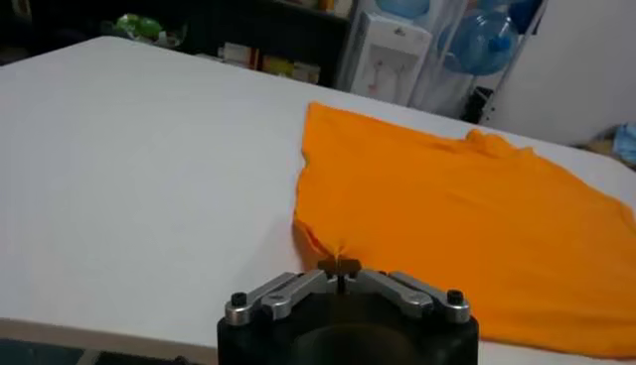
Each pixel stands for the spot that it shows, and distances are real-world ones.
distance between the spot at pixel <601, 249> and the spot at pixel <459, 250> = 0.22 metres
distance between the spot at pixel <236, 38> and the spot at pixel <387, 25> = 0.83 metres
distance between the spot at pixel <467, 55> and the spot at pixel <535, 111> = 0.89 metres
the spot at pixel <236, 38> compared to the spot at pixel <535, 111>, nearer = the spot at pixel <236, 38>
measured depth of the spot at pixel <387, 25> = 1.41 metres
